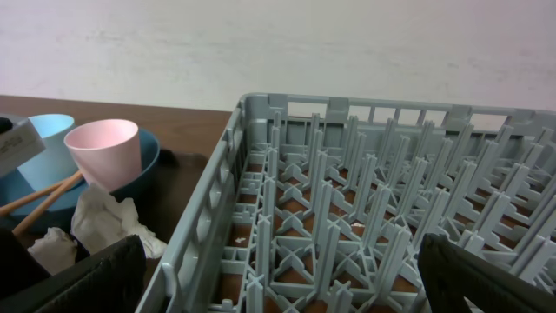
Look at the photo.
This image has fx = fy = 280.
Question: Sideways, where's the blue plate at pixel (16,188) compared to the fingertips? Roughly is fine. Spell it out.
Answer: Left by three hundred twenty-eight millimetres

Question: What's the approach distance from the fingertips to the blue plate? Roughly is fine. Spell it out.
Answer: Two hundred twenty-nine millimetres

